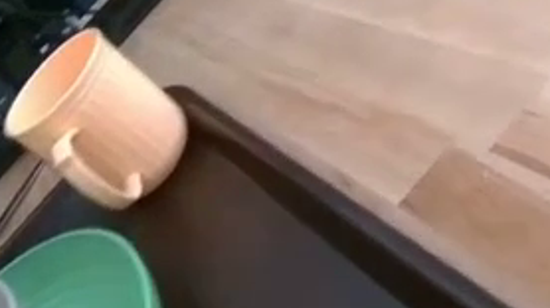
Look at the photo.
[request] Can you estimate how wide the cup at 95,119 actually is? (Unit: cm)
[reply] roughly 11.6 cm
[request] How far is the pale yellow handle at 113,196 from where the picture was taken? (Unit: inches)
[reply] roughly 15.4 in
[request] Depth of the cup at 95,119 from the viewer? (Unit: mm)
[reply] roughly 387 mm
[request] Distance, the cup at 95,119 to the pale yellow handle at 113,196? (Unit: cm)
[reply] roughly 4.8 cm
